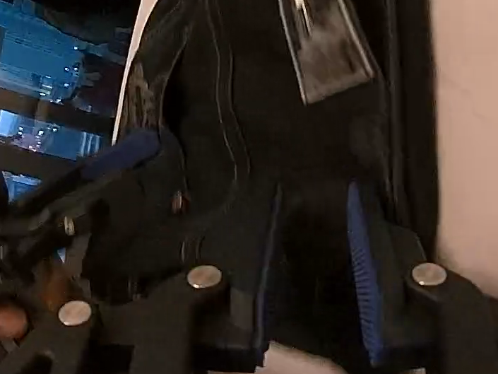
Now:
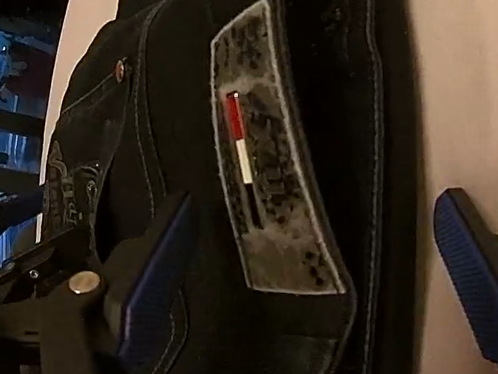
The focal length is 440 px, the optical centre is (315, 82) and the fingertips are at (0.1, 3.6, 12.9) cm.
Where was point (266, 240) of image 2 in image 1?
[314, 47]
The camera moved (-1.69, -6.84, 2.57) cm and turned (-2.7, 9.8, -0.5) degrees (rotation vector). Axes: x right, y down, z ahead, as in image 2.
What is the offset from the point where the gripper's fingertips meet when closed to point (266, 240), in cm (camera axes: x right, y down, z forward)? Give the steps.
Match in image 1: (314, 47)
Lens distortion: small
With the camera's turn undone = (314, 47) rotated by (2.7, -9.8, 0.5) degrees = (238, 25)
Parallax in y = 25 - 240 = -215 px
Pixels from centre = 25 - 82 = -57 px
Depth = (focal length × move down - pixels from centre × move ahead) / parallax = (440 × (-6.84) - (-57) × 2.57) / (-215) = (-3009.6 - (-146.49)) / (-215) = -2863.11 / (-215) = 13.3 cm
Right of the camera ≈ -1.6 cm
Down from the camera ≈ 5.0 cm
Offset = (right, down, depth) - fingertips = (-1.6, 5.0, 13.3) - (0.1, 3.6, 12.9) = (-1.7, 1.4, 0.4) cm
Would the fingertips close on that exact spot? maybe
